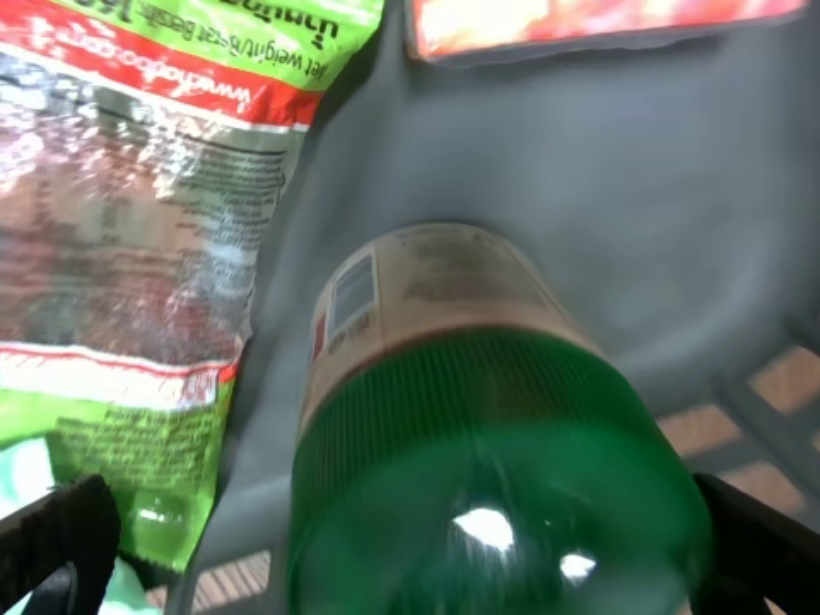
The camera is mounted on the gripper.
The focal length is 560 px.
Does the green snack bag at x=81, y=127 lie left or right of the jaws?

left

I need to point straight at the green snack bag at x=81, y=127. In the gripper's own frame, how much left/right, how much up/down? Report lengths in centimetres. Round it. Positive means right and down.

(-5, -6)

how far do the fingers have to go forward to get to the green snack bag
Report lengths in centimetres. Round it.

3

